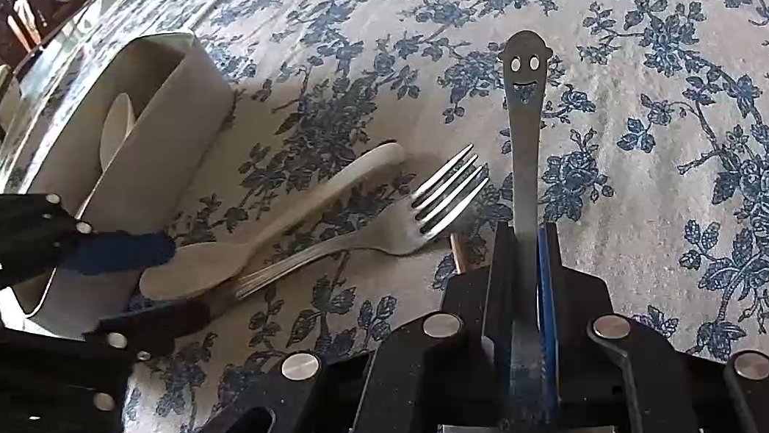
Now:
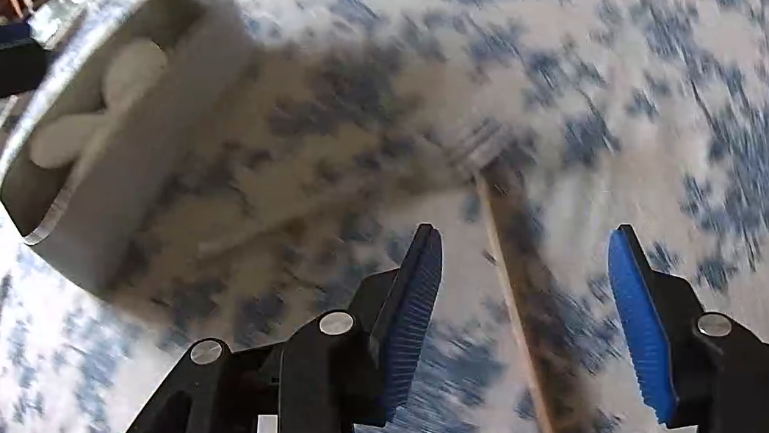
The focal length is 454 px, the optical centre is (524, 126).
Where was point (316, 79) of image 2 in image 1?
[287, 122]
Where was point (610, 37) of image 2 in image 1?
[602, 51]
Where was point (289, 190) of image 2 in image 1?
[263, 251]
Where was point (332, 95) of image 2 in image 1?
[302, 142]
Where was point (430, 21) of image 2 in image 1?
[403, 47]
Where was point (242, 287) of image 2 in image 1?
[224, 356]
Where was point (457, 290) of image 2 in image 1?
hidden
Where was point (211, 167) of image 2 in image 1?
[192, 225]
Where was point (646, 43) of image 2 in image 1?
[643, 54]
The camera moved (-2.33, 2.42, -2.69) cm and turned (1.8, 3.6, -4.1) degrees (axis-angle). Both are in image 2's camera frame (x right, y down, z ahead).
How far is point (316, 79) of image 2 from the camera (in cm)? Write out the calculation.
In image 1: (287, 122)
Lens distortion: too large to triangulate
Depth by eye ≈ 25.3 cm
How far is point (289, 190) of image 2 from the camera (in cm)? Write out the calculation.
In image 1: (263, 251)
Lens distortion: too large to triangulate
Depth by eye ≈ 19.9 cm
